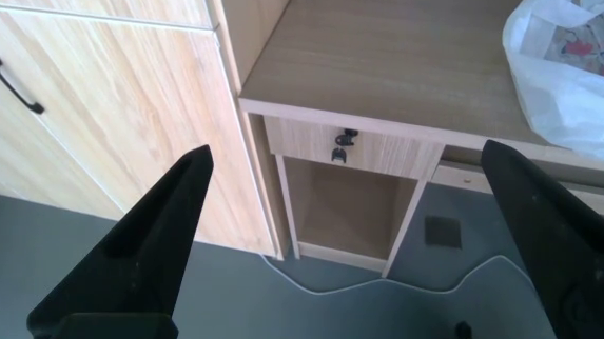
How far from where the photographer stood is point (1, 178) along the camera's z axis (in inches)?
42.31

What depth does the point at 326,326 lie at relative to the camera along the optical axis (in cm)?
100.1

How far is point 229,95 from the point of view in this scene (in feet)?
1.754

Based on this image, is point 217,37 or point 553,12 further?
point 553,12

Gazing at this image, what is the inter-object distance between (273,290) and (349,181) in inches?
16.75

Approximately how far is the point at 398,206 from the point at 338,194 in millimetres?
250

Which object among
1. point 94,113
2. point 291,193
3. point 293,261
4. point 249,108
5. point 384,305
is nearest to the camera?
point 249,108

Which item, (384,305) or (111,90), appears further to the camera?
(384,305)

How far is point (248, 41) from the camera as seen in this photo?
1.774 ft

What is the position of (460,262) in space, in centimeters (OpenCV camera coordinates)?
(51.6, 30.5, 108.9)

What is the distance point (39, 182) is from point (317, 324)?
92.9 cm

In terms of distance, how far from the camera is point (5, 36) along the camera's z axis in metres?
0.549

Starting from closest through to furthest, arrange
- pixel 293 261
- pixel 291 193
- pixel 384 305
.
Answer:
pixel 291 193 → pixel 384 305 → pixel 293 261

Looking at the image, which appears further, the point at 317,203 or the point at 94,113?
the point at 317,203

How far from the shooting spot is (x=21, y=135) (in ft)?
2.646

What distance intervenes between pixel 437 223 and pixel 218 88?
2.986 feet

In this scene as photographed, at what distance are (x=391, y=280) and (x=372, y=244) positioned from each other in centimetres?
16.3

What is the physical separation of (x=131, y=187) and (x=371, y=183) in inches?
28.06

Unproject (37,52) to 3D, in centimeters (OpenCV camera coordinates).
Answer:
(-43.1, -19.2, 56.1)

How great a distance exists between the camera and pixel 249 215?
846 mm

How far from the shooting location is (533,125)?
0.460 meters

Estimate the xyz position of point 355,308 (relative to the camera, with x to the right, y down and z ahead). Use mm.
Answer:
(163, 426, 1025)

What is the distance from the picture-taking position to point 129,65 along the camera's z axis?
537 mm
